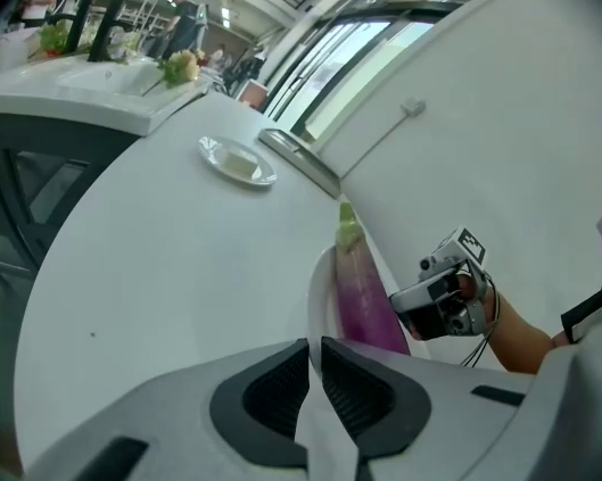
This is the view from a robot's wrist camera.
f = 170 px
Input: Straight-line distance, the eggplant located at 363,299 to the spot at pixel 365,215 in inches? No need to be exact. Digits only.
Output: 26
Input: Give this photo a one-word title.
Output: Tabletop
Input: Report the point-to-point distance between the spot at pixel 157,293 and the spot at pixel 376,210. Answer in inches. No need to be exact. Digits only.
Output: 29
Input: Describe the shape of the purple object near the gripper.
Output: Long and tapered
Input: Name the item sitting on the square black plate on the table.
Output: The plate on the table is actually white and oval-looking, with a pale block-like item on it.
